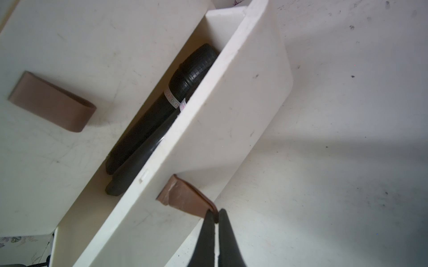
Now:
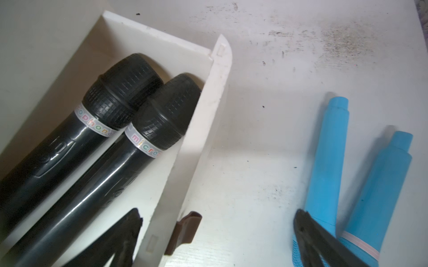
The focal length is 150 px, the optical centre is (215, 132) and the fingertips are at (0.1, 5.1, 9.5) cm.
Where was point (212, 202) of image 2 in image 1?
[273, 194]
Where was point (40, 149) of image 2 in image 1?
[143, 119]
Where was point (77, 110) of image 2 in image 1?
[165, 91]
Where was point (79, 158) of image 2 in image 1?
[159, 124]
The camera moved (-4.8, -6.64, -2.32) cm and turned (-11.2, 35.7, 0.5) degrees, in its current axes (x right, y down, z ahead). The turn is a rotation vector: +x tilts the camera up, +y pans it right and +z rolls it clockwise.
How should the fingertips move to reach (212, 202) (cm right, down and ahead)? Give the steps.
Match in image 1: (273, 194)
Lens distortion: small
Corrected for the turn = (273, 194) rotated by (11.2, -35.7, -0.5) degrees = (176, 159)
Parallax in y = 159 - 202 = -43 px
Pixels from centre = 159 - 132 = 27 px
Depth = (focal length * move down - pixels from centre * move ahead) / parallax = (150 * (-6.64) - 27 * (-2.32)) / (-43) = (-996 - (-62.64)) / (-43) = -933.36 / (-43) = 21.7 cm
Right of the camera ≈ -0.4 cm
Down from the camera ≈ 9.5 cm
From the fingertips = (right, down, depth) - fingertips = (-0.4, 9.5, 21.7) - (0.1, 5.1, 9.5) = (-0.5, 4.4, 12.2) cm
Is that point where the fingertips would close? no
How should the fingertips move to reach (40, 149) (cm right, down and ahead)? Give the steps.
Match in image 1: (143, 119)
Lens distortion: small
Corrected for the turn = (143, 119) rotated by (11.2, -35.7, -0.5) degrees = (-75, 62)
Parallax in x = -75 - 40 = -115 px
Pixels from centre = -75 - 215 = -290 px
Depth = (focal length * move right - pixels from centre * move ahead) / parallax = (150 * (-4.8) - (-290) * (-2.32)) / (-115) = (-720 - 672.8) / (-115) = -1392.8 / (-115) = 12.1 cm
Right of the camera = (x - centre x) * depth / focal length = (40 - 215) * 12.1 / 150 = -14.1 cm
Down from the camera = (y - centre y) * depth / focal length = (149 - 132) * 12.1 / 150 = 1.4 cm
From the fingertips = (right, down, depth) - fingertips = (-14.1, 1.4, 12.1) - (0.1, 5.1, 9.5) = (-14.2, -3.7, 2.6) cm
Is that point where the fingertips would close? no
